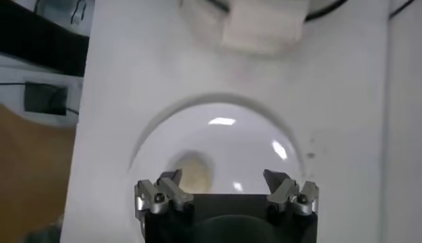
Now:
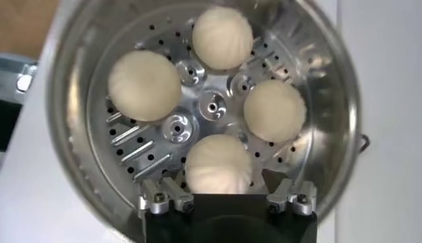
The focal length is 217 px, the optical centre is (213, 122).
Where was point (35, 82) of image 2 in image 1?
out of view
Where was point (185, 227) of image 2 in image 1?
on the gripper
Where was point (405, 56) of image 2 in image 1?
out of view
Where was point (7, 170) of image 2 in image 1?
[95, 19]
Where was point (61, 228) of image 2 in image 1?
[144, 66]
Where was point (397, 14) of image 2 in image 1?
out of view
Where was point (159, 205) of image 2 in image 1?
moved
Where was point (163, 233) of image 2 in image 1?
on the gripper
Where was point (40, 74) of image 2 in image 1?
out of view
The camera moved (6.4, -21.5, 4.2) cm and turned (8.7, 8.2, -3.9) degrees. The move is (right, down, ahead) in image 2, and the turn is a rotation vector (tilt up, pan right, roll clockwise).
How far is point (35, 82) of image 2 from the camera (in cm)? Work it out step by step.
Match in image 1: out of view, so can't triangulate
Depth: about 36.5 cm
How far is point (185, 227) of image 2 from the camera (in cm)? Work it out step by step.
Match in image 1: it moves with the camera, so can't triangulate
Depth: about 12.7 cm
